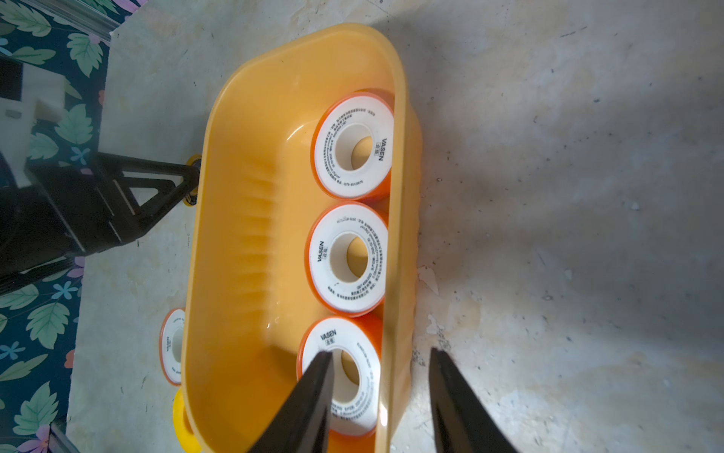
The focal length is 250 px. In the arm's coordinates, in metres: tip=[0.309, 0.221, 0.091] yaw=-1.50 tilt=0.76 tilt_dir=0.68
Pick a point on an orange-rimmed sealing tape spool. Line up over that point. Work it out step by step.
Orange-rimmed sealing tape spool: pixel (358, 120)
Going straight down, the gripper lands at: (393, 350)
Error right in the image ~ -0.039 m
Error up in the image ~ 0.123 m
Image right, in the arm's axes = (cos(yaw), sin(yaw)) = (cos(-1.50), sin(-1.50)) = (0.071, -0.997)
Image up, in the arm's axes = (-sin(yaw), cos(yaw)) = (0.997, 0.071)
Move = error right * image right + error up * image up = -0.039 * (0.071, -0.997) + 0.123 * (0.997, 0.071) = (0.120, 0.048) m
New position = tip + move = (0.309, 0.221) + (0.120, 0.048) = (0.429, 0.269) m
Distance to move = sqrt(0.120**2 + 0.048**2) = 0.129 m
Lined up already (within 0.02 m)? 0.129 >= 0.02, so no
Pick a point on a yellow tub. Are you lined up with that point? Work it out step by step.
Yellow tub: pixel (252, 305)
Going straight down, the gripper lands at: (393, 350)
Error right in the image ~ -0.143 m
Error up in the image ~ -0.001 m
Image right, in the arm's axes = (cos(yaw), sin(yaw)) = (cos(-1.50), sin(-1.50)) = (0.071, -0.997)
Image up, in the arm's axes = (-sin(yaw), cos(yaw)) = (0.997, 0.071)
Move = error right * image right + error up * image up = -0.143 * (0.071, -0.997) + (-0.001) * (0.997, 0.071) = (-0.011, 0.142) m
New position = tip + move = (0.309, 0.221) + (-0.011, 0.142) = (0.298, 0.363) m
Distance to move = sqrt((-0.011)**2 + 0.142**2) = 0.142 m
Lined up (within 0.02 m)? 0.142 >= 0.02, so no
